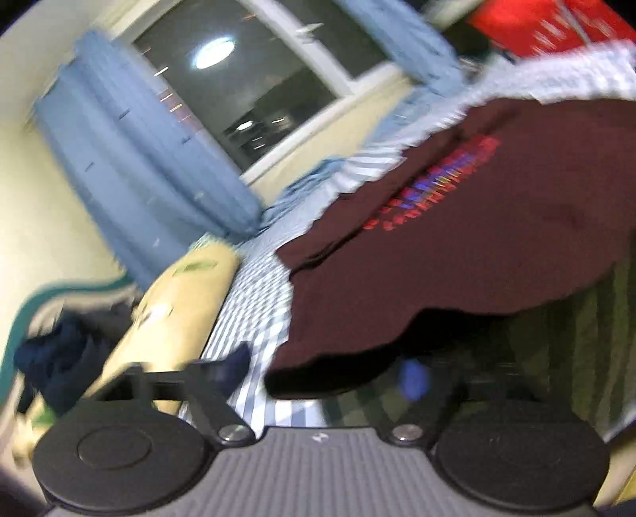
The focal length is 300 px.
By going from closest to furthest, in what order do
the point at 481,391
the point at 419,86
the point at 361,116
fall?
the point at 481,391, the point at 419,86, the point at 361,116

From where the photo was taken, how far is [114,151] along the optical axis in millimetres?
1290

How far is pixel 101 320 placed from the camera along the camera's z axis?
657 mm

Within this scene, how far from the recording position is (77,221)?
1316mm

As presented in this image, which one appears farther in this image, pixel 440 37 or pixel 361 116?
pixel 361 116

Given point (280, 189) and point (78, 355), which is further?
point (280, 189)

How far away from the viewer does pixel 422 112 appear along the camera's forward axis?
105.6 cm

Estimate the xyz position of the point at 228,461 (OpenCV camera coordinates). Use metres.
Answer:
(-0.020, 0.040, 0.052)

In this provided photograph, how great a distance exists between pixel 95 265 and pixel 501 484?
1859 millimetres

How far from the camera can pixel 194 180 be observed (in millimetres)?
1368

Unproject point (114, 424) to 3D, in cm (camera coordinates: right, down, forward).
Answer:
(-5.2, 3.7, 5.4)

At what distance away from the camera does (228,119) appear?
5.113ft

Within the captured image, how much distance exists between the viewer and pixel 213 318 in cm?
66.7

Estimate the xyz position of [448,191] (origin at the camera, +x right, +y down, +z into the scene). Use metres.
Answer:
(0.157, -0.103, 0.330)

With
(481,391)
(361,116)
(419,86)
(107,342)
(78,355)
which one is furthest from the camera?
(361,116)

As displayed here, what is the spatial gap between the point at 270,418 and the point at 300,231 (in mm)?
603

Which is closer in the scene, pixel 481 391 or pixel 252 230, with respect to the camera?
pixel 481 391

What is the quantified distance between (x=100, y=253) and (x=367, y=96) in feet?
5.928

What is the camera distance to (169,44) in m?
1.295

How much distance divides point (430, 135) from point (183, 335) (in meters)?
0.701

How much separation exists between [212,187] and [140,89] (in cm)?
75.6

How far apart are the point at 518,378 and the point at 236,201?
1487 millimetres

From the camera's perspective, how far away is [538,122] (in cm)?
27.2
